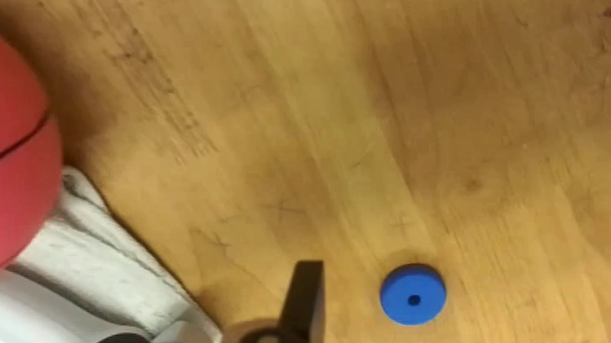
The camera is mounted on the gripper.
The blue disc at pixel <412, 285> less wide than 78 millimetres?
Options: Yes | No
Yes
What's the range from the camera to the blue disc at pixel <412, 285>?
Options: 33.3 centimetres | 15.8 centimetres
33.3 centimetres
